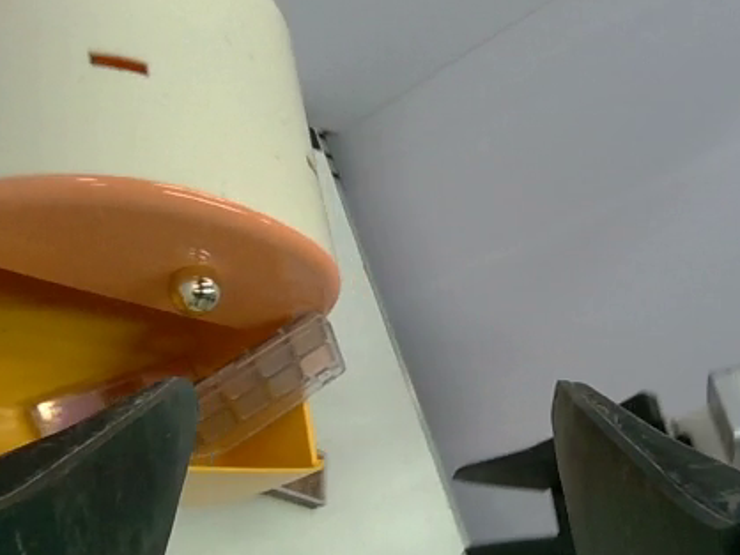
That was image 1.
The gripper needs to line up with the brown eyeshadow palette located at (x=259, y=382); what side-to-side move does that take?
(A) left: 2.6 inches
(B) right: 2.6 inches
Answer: (A) left: 2.6 inches
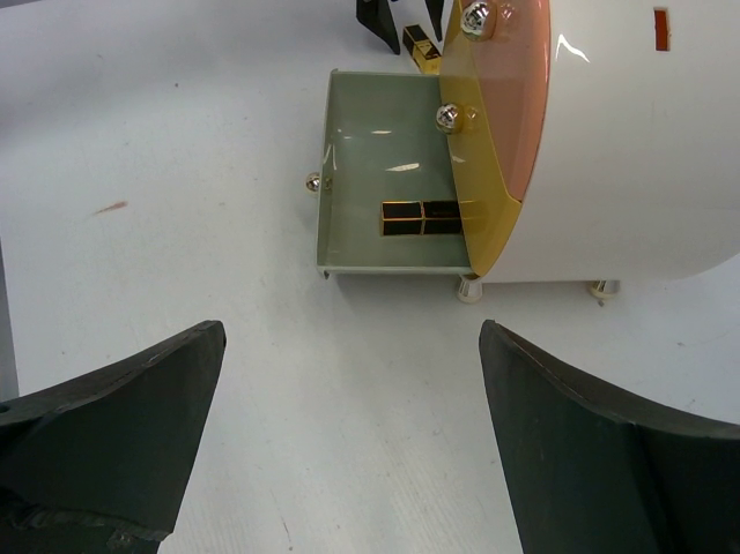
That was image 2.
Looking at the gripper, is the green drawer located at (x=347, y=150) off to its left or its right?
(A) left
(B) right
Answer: (A) left
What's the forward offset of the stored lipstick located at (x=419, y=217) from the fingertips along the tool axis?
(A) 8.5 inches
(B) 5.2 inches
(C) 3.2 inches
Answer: (A) 8.5 inches
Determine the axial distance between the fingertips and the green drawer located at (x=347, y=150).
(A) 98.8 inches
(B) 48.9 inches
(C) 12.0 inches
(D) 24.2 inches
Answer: (C) 12.0 inches
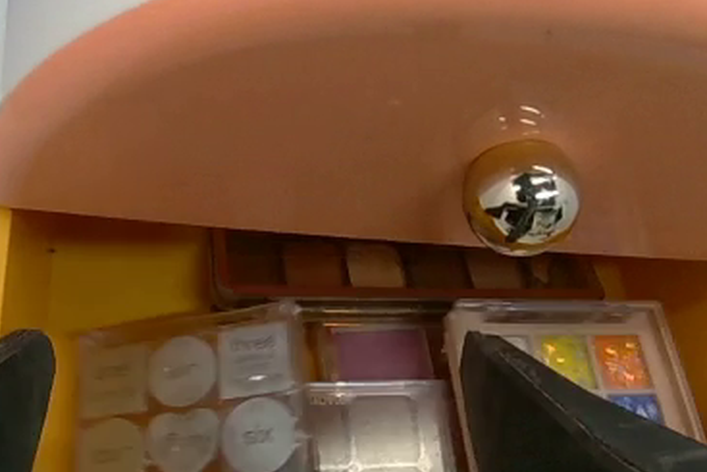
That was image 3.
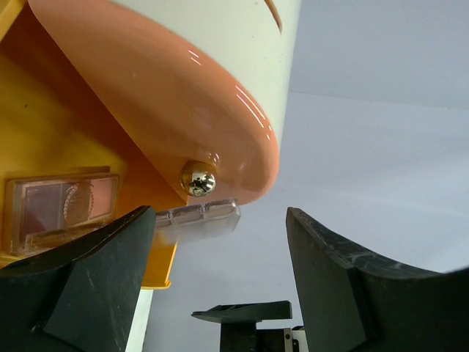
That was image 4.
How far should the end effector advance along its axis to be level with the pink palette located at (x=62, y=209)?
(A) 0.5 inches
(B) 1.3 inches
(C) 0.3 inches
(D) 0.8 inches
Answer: (B) 1.3 inches
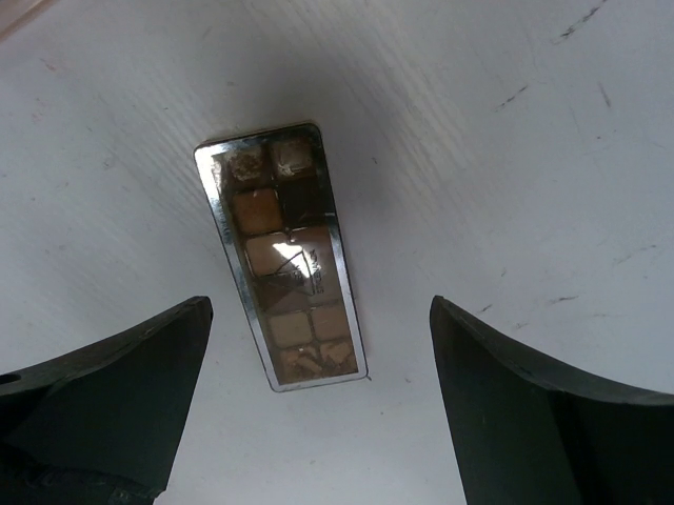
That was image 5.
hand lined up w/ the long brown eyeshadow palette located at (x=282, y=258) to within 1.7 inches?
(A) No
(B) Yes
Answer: (B) Yes
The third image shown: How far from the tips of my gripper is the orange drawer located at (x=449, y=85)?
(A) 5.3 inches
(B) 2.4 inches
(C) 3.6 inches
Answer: (B) 2.4 inches
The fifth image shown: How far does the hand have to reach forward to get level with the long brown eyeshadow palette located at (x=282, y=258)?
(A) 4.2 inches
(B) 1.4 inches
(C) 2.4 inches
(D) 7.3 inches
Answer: (B) 1.4 inches
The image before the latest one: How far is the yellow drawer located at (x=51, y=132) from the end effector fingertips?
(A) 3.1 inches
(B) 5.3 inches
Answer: (B) 5.3 inches
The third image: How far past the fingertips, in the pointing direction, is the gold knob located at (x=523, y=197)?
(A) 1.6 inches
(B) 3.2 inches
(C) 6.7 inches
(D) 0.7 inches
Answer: (D) 0.7 inches
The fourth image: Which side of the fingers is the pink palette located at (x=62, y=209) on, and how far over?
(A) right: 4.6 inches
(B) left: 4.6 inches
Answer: (B) left: 4.6 inches
